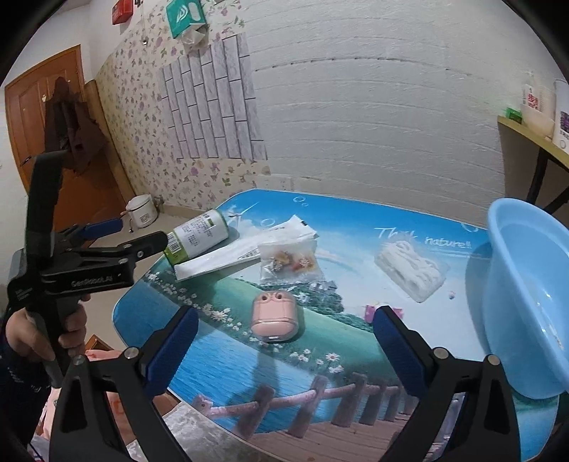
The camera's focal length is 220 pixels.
Pixel <296, 258> — depth?
~24.4 cm

Looking at this photo, is pixel <437, 306> or pixel <435, 139> farther from where the picture was taken?
pixel <435, 139>

Can you estimate how far pixel <435, 139> is from pixel <117, 157>?
~232.2 cm

I need to know which is nearer the camera, pixel <117, 157> or pixel <406, 379>.
pixel <406, 379>

